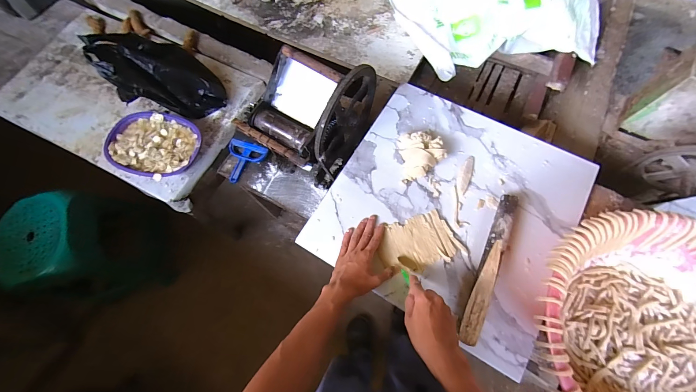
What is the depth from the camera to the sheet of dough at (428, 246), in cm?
61.8
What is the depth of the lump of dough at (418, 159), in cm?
67.1
